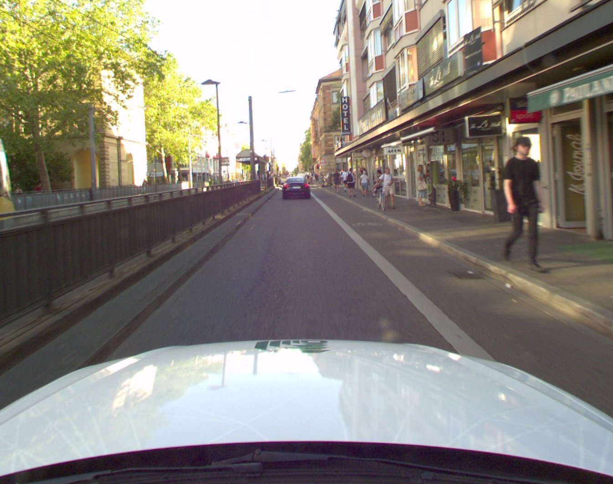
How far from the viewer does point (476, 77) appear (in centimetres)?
995

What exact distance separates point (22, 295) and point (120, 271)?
2.24m

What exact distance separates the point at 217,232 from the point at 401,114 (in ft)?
31.3

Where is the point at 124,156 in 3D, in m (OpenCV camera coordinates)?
(-20.19, -9.28, 47.13)

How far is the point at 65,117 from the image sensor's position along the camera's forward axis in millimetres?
28098

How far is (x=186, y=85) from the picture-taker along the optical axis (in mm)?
59525

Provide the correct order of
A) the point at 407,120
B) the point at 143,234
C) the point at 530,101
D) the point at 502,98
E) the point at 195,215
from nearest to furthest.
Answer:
the point at 143,234 → the point at 530,101 → the point at 195,215 → the point at 502,98 → the point at 407,120

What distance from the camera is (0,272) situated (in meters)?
3.37

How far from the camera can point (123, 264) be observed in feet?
18.9

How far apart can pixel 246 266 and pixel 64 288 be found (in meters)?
3.59

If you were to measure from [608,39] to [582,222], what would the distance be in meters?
4.53

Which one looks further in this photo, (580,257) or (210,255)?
(210,255)

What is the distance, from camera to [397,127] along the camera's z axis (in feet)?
60.5

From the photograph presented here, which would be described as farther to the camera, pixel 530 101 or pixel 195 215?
pixel 195 215

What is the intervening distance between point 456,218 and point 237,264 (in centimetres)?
756

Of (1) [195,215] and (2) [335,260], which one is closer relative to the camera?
(2) [335,260]

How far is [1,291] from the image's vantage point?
3.39 meters

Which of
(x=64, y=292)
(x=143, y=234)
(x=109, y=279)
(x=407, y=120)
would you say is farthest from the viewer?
(x=407, y=120)

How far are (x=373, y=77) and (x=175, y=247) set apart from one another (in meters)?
20.5

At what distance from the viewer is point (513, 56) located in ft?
26.9

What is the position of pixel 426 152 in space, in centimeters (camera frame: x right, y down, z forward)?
(480, -360, 1786)

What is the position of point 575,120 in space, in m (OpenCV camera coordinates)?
(5.57, -2.51, 9.24)

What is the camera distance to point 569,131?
9539 millimetres
